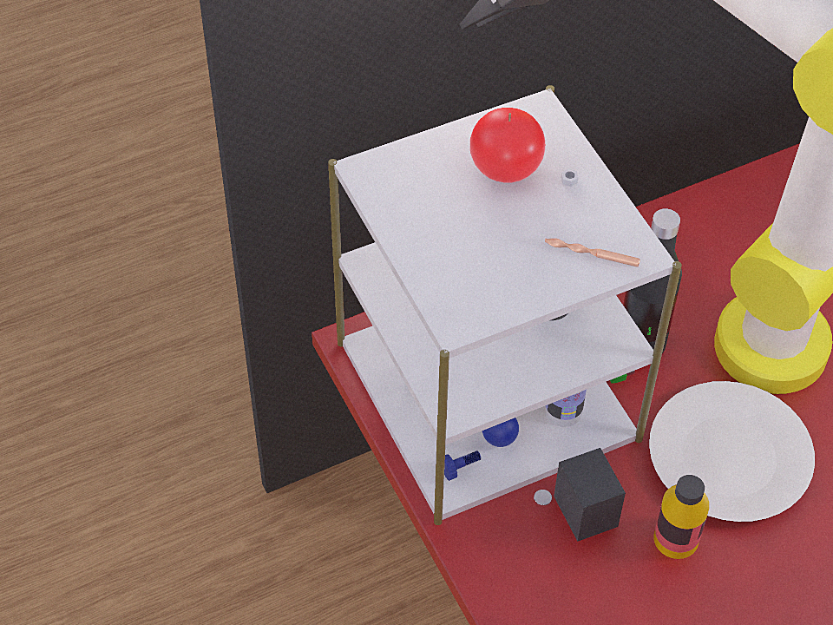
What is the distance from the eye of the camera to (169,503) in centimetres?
270.1

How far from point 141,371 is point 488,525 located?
1176 mm

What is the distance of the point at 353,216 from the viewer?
7.423ft

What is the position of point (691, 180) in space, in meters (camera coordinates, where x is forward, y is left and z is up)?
(2.597, -0.438, 0.209)

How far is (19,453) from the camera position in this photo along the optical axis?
2757mm

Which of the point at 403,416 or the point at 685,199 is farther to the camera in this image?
the point at 685,199

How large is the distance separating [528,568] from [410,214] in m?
0.423

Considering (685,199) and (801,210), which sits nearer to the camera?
(801,210)

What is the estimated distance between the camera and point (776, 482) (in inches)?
73.40

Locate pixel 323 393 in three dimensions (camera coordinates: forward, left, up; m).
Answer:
(2.565, 0.147, -0.128)

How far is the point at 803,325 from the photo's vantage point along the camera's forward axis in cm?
182.7

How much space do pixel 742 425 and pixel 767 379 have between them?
0.063m

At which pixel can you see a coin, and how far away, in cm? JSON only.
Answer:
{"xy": [542, 497], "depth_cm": 185.5}

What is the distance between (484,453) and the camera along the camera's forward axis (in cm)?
187.8

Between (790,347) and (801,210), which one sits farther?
(790,347)

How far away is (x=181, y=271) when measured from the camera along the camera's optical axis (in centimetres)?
299.4

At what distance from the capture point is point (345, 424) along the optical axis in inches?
104.90

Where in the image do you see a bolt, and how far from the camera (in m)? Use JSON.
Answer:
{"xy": [458, 463], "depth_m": 1.847}

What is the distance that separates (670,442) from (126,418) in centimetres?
120.7
